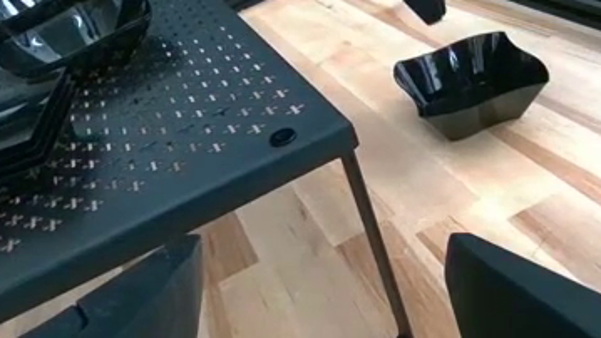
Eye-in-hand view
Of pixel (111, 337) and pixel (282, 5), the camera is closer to pixel (111, 337).
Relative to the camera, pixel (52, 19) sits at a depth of 291 mm.
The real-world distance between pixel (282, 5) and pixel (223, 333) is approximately 494 mm.
